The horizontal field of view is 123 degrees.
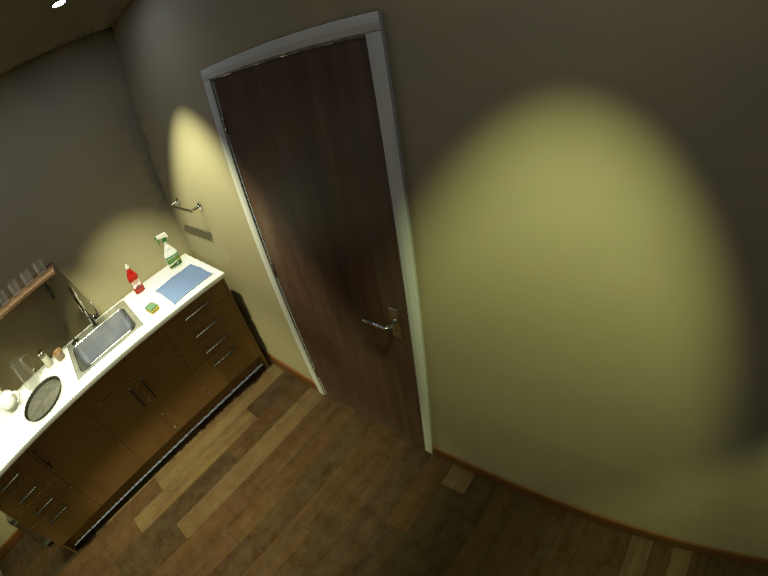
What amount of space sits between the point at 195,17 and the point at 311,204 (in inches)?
36.56

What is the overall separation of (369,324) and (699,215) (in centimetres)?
123.3

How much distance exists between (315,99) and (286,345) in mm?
1659

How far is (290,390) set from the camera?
242.2cm

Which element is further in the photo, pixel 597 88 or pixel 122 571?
pixel 122 571

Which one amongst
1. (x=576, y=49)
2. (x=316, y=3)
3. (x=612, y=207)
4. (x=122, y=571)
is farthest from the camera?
(x=122, y=571)

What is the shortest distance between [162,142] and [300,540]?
2.39 meters

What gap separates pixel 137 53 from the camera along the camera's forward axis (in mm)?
1353

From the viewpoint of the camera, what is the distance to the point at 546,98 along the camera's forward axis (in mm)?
600

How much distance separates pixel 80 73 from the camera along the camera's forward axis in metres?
1.33

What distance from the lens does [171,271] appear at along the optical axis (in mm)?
2202

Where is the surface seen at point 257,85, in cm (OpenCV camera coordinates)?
(-43.2, -69.1, 103.8)

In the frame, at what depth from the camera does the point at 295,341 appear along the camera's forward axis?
210.8cm

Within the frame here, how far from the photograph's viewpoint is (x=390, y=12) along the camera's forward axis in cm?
65.7

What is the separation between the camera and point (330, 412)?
223.7 centimetres

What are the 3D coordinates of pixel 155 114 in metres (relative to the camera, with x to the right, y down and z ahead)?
(-1.303, -0.990, 1.590)

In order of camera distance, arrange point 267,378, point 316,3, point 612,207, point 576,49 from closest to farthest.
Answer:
point 576,49 → point 612,207 → point 316,3 → point 267,378

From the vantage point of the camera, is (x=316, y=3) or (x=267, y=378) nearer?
(x=316, y=3)

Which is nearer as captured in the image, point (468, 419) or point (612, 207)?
point (612, 207)

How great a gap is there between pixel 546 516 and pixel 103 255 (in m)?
3.06

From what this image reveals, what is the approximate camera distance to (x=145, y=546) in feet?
4.85

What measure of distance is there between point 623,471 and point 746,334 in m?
0.81

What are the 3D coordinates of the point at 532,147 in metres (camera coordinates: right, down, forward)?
(0.318, -0.301, 0.684)
